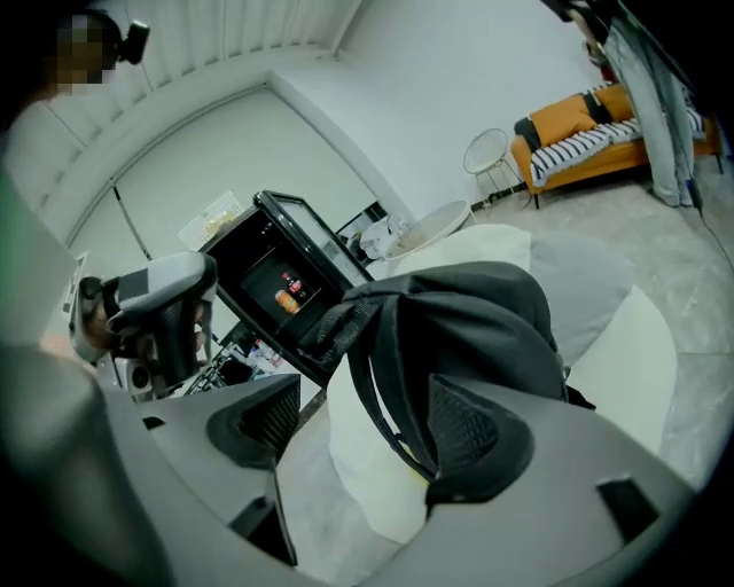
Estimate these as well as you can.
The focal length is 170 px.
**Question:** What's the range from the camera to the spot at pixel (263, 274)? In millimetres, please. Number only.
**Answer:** 709

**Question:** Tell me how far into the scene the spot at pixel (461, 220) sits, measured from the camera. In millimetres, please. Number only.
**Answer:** 730

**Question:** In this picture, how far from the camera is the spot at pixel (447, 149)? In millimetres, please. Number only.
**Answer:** 1573

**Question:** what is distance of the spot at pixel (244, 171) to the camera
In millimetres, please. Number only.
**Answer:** 1004

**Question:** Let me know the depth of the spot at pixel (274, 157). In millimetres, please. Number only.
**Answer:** 1102

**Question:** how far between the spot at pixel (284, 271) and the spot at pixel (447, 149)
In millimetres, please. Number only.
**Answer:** 2194

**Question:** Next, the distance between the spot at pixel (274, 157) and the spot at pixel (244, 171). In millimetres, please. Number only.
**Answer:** 267

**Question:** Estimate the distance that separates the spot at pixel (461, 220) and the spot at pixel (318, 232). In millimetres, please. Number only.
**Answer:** 714

